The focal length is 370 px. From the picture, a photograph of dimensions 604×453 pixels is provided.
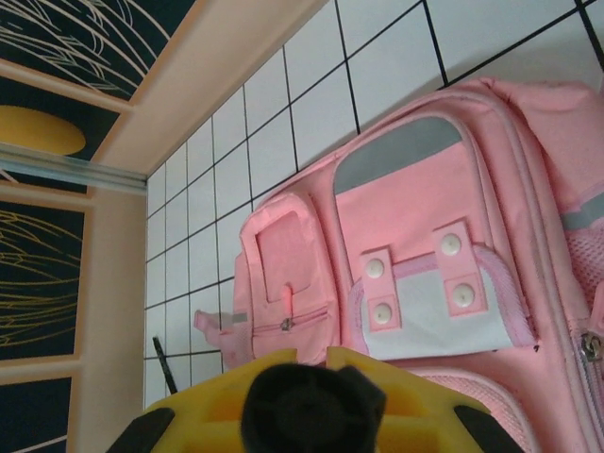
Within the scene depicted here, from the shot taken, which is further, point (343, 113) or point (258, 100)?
point (258, 100)

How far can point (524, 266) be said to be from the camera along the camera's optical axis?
21.4 centimetres

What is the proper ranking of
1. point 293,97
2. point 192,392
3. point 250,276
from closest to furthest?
1. point 192,392
2. point 250,276
3. point 293,97

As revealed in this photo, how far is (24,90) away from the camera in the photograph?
0.609 meters

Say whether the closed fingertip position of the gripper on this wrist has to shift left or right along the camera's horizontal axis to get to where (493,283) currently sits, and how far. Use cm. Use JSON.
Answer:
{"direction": "right", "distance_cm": 11.1}

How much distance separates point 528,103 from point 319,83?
277 mm

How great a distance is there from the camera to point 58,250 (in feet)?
2.558

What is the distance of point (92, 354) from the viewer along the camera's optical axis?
763mm

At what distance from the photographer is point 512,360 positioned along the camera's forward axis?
21.4 cm

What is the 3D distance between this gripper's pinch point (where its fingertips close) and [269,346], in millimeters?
269

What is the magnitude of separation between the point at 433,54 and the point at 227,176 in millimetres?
354

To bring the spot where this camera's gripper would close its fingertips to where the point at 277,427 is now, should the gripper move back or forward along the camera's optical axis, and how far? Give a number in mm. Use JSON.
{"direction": "back", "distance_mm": 35}

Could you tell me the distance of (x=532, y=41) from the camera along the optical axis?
27.7 centimetres

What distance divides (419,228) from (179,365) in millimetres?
528

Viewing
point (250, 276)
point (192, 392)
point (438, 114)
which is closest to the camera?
point (192, 392)

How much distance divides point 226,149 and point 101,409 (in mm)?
584

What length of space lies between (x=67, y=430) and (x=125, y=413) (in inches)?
4.08

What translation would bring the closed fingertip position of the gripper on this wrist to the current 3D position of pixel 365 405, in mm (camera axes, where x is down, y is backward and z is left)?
(-5, 30, -9)

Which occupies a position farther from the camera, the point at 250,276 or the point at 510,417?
the point at 250,276

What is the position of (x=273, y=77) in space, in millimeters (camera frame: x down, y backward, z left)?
(-217, -529, 41)

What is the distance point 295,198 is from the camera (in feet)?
1.132

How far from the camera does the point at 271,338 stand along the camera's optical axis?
1.151ft

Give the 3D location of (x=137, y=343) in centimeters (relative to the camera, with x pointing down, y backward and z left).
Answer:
(24.1, -79.2, 35.2)

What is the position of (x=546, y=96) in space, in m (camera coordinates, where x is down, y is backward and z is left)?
(-0.078, -0.216, -0.143)

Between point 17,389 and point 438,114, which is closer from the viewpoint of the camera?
point 438,114

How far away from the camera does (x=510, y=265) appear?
216mm

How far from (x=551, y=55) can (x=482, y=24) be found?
2.69 inches
